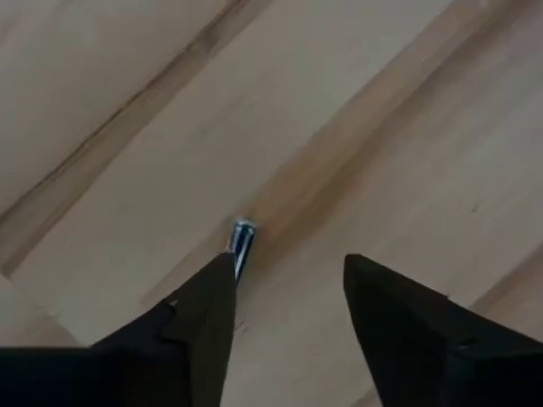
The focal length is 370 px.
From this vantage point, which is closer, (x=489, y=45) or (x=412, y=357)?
(x=412, y=357)

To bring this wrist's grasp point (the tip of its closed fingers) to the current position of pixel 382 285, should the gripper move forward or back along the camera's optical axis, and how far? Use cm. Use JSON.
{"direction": "back", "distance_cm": 2.7}

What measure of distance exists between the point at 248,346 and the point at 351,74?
110 mm

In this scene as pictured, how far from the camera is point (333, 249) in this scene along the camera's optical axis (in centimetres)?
14.1

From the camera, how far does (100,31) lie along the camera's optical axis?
12.3cm

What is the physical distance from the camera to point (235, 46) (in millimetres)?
127

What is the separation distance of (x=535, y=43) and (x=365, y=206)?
0.274ft

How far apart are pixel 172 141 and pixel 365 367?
11.8 cm

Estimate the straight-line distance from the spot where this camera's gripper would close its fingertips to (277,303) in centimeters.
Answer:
3.8

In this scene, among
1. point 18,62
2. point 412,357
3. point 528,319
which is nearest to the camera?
point 412,357

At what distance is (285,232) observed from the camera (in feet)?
0.455

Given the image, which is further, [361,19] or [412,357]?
[361,19]

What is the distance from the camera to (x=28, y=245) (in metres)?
0.132

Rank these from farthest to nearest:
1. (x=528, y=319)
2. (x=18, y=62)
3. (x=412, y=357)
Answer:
(x=528, y=319)
(x=18, y=62)
(x=412, y=357)

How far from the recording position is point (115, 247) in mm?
134

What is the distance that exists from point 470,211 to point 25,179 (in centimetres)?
16.6

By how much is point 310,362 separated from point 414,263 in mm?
57

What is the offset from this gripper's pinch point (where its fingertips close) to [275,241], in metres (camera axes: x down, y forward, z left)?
(-0.006, 0.029, 0.004)

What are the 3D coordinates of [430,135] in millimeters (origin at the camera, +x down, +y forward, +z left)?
(-25, 137, -58)

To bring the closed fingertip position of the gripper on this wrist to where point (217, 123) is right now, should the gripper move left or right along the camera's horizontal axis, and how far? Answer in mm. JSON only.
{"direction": "left", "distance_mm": 25}

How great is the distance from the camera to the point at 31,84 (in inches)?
4.86

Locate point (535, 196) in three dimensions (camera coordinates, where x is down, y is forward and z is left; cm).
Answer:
(-0.3, 14.4, -10.1)

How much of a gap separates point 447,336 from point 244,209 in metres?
0.086

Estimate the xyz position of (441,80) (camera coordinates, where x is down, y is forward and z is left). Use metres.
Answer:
(-0.044, 0.135, -0.061)

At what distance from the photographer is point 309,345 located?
146 mm

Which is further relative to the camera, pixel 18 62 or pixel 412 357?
pixel 18 62

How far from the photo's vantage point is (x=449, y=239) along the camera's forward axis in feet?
0.472
